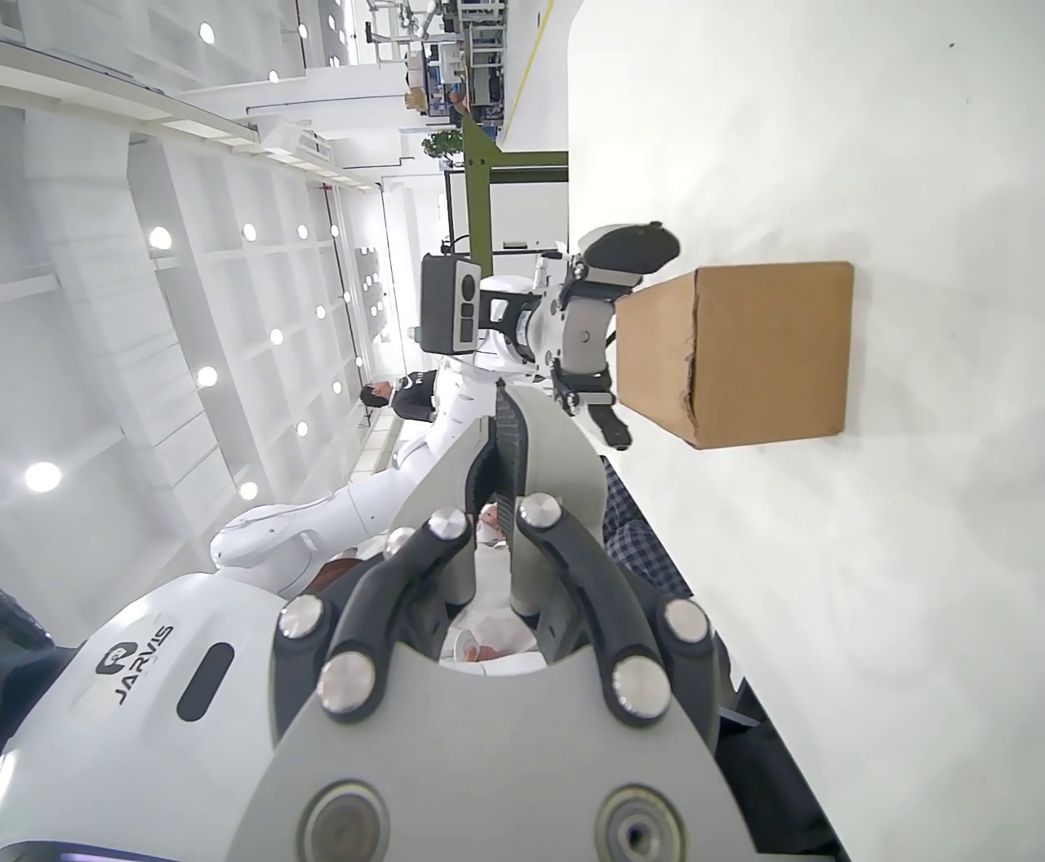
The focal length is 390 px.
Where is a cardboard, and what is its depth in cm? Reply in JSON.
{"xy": [723, 354], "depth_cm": 17.4}
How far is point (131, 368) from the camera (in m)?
3.34
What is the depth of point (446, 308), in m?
0.27
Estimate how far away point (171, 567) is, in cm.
352.6
